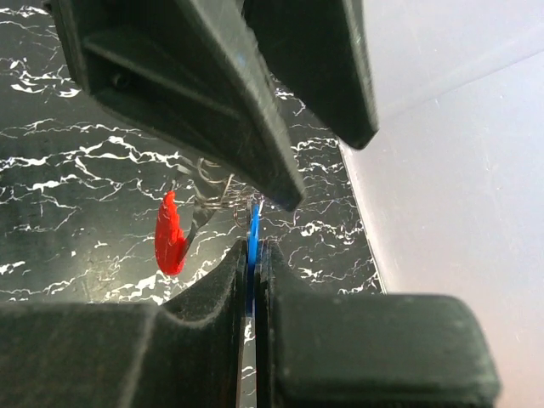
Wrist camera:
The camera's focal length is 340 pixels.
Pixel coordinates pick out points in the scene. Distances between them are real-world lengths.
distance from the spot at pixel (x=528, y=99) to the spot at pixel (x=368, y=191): 14.0 inches
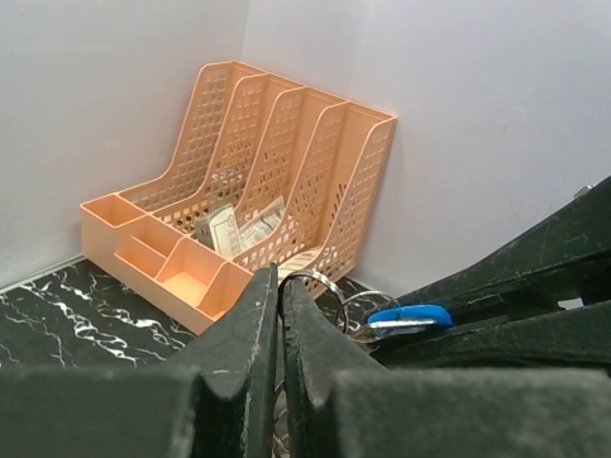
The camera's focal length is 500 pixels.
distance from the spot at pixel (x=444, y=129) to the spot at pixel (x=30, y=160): 22.7 inches
